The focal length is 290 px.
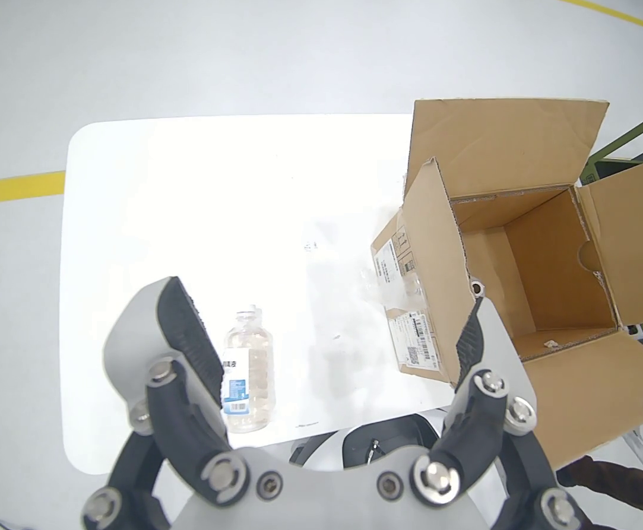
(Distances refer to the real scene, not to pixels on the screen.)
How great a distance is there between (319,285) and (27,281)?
1168 mm

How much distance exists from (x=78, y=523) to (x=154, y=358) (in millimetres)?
1291

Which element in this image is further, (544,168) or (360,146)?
(360,146)

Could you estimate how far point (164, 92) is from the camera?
1.269 meters

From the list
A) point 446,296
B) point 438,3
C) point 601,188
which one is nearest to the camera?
point 446,296

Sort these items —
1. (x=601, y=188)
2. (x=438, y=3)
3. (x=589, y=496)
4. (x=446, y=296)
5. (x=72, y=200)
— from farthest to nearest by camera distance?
1. (x=438, y=3)
2. (x=589, y=496)
3. (x=72, y=200)
4. (x=601, y=188)
5. (x=446, y=296)

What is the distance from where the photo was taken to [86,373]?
419 mm

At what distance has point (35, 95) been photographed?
1190 mm

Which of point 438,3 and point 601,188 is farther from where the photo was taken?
point 438,3

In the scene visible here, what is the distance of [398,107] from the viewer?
139.2 cm

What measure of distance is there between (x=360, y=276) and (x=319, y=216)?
134 mm

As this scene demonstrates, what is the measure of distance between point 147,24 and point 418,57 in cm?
134.7

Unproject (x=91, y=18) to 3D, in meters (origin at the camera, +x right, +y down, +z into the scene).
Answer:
(-1.108, -1.189, 1.344)

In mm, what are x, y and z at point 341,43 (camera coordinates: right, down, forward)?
(100, -1115, 1459)

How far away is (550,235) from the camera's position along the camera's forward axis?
45.9cm

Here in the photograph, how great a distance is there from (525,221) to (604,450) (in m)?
1.486

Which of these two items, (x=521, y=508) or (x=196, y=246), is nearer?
(x=521, y=508)

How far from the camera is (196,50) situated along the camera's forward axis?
1351mm

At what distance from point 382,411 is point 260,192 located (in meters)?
0.443

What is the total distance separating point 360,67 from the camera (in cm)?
142.8

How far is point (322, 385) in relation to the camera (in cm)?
46.1

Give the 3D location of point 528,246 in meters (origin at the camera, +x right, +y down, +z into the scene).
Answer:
(0.384, -0.037, 0.507)

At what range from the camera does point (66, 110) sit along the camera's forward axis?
118.9 cm
